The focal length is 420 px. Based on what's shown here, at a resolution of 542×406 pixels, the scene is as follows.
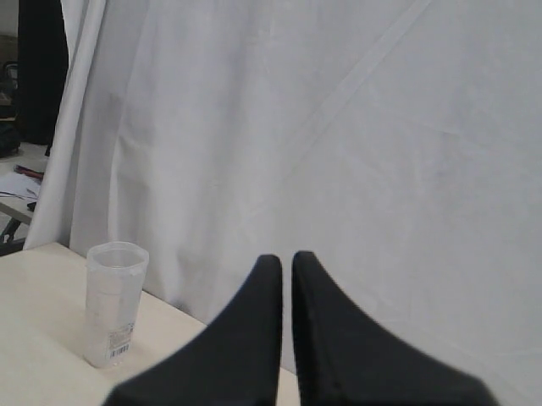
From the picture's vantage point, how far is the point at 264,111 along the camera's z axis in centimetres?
69.6

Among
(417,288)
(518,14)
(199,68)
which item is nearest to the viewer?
(518,14)

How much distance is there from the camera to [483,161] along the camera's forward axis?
0.58m

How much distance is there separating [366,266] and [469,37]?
35.8cm

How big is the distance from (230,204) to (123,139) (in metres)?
0.26

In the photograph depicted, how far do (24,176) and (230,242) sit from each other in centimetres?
86.0

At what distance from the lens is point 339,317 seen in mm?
82

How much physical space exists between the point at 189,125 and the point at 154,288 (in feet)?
1.09

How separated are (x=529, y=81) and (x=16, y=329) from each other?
2.725 feet

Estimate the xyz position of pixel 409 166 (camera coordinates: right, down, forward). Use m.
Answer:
(0.205, -0.029, 0.616)

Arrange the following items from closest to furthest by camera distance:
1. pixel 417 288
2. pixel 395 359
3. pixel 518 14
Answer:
pixel 395 359 → pixel 518 14 → pixel 417 288

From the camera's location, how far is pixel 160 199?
2.586 feet

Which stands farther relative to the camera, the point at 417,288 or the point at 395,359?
the point at 417,288

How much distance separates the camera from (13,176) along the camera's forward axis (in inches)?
49.39

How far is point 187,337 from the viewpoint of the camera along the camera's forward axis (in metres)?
0.74

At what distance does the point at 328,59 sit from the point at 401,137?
0.17 metres

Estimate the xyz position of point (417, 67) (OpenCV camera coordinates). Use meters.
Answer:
(0.210, -0.169, 0.597)

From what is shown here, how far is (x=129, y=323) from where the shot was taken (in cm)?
62.8

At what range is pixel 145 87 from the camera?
772 millimetres

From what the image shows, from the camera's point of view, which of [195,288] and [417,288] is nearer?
[417,288]

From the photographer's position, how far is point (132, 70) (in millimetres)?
781

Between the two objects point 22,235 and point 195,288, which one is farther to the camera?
point 22,235

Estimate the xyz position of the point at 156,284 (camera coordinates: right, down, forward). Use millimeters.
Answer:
(-224, 195, 825)
